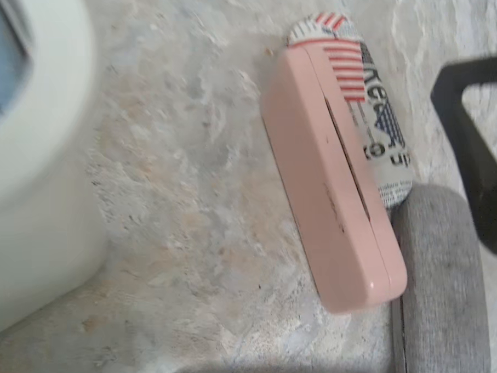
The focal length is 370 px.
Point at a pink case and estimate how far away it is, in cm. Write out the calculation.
Position in the image: (351, 247)
Endpoints: (283, 54), (371, 305)
Size in the image = √((371 − 283)² + (305 − 54)²) = 266 px
Real size ≈ 15.9 cm
Depth = focal length × real size ÷ size in the image = 370 × 15.9 ÷ 266 = 22.1 cm
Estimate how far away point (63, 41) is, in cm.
8.3
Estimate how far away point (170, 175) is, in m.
0.260
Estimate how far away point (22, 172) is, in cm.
7.5
